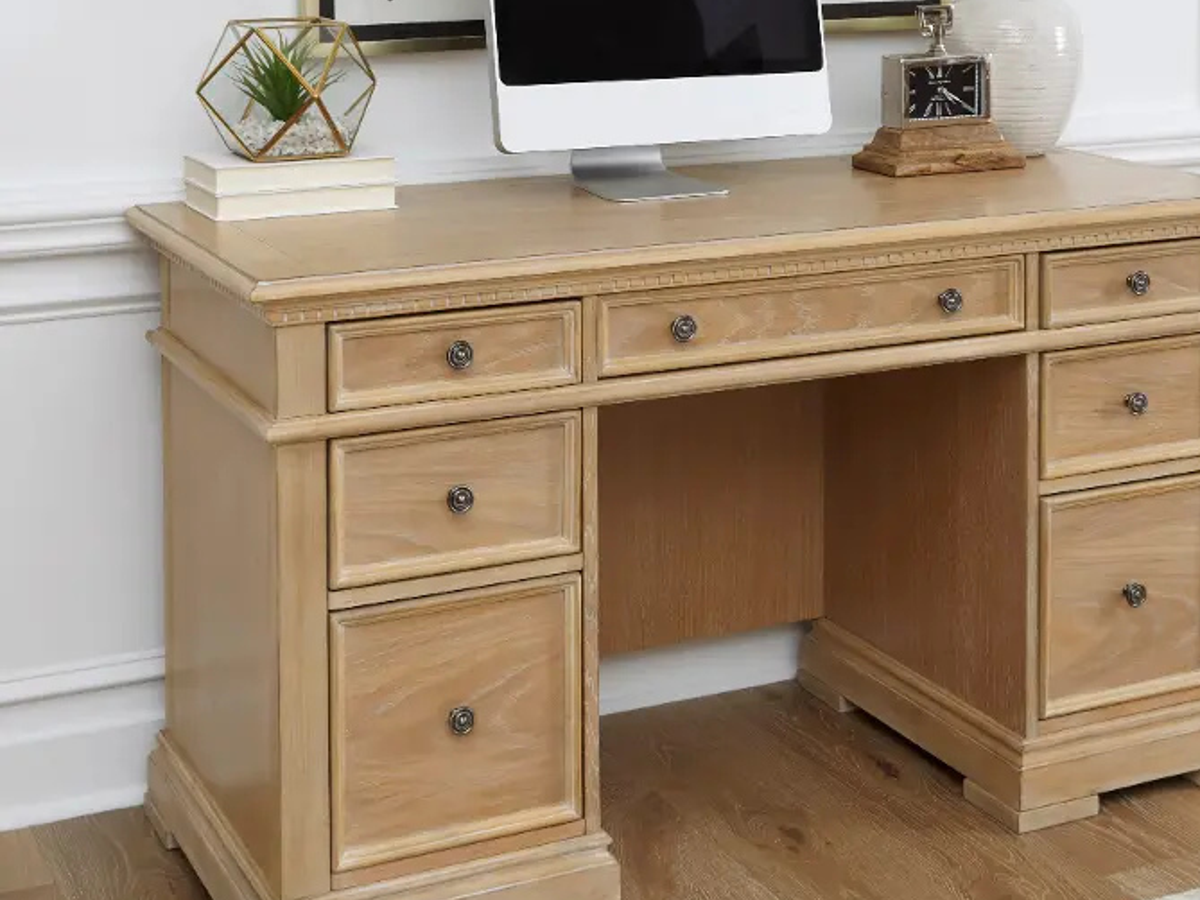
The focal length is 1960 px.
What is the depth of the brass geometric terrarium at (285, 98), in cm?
233.6
